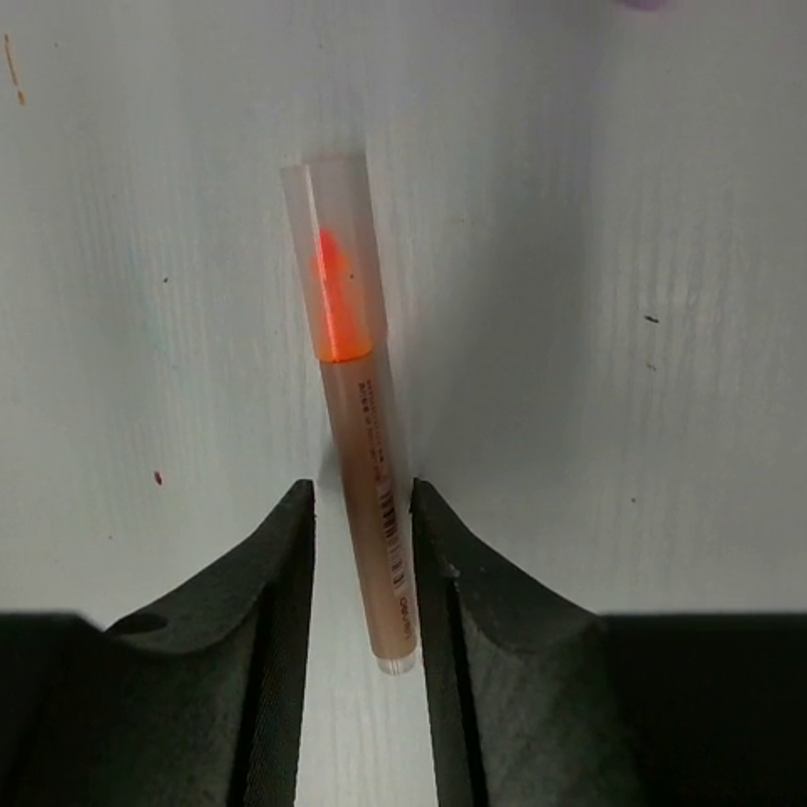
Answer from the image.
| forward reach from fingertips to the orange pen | 0.3 inches |
